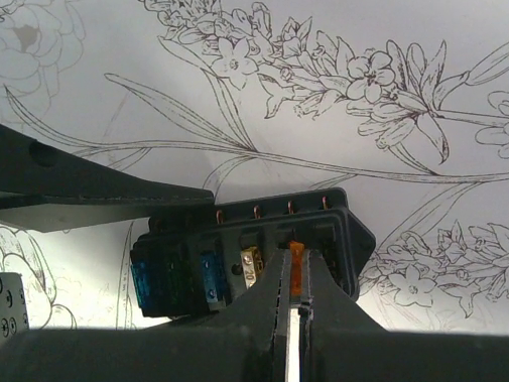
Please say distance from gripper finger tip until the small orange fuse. Measured at the fingertips, my distance to the small orange fuse is 0.6 centimetres.
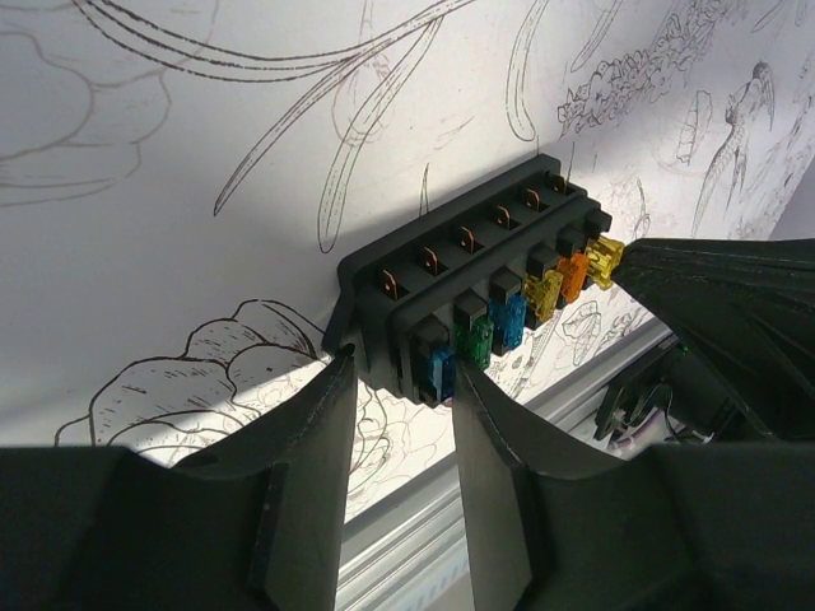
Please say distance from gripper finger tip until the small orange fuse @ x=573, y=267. Measured at the fingertips, my distance to the small orange fuse @ x=573, y=267 is 7.1 centimetres.
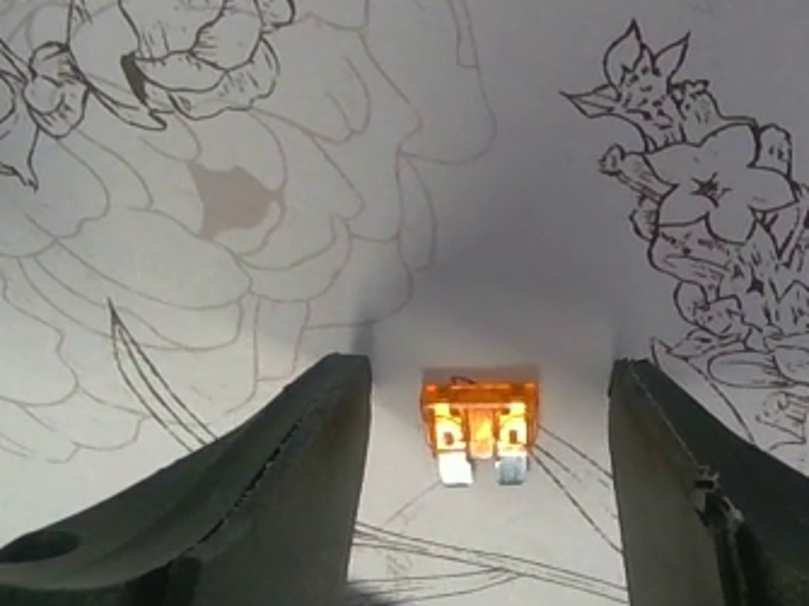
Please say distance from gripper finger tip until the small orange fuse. Measured at the fingertips, my distance to the small orange fuse is 0.8 centimetres.
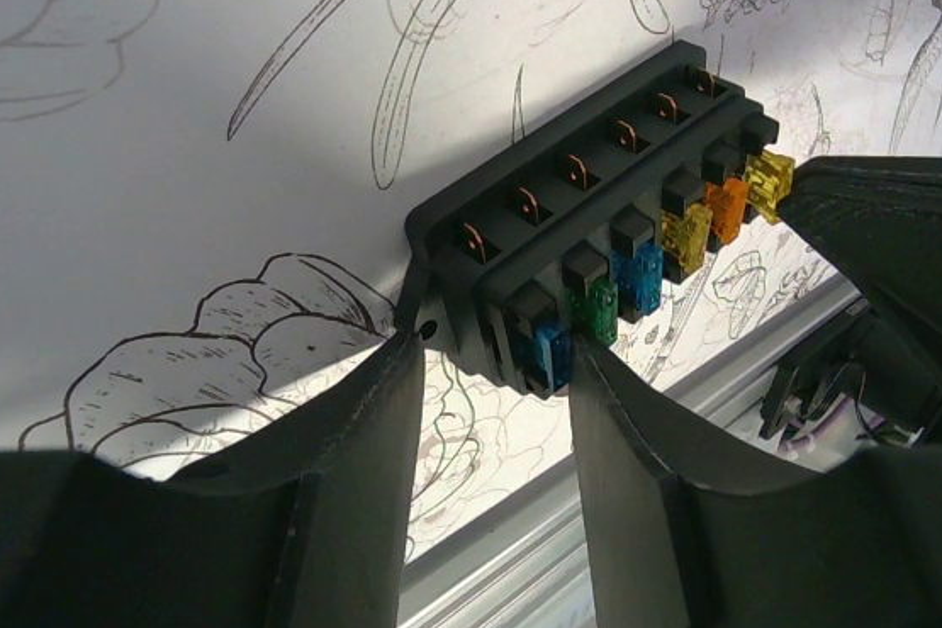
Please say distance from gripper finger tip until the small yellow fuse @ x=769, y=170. Measured at the fingertips, my distance to the small yellow fuse @ x=769, y=170 is 8.6 centimetres.
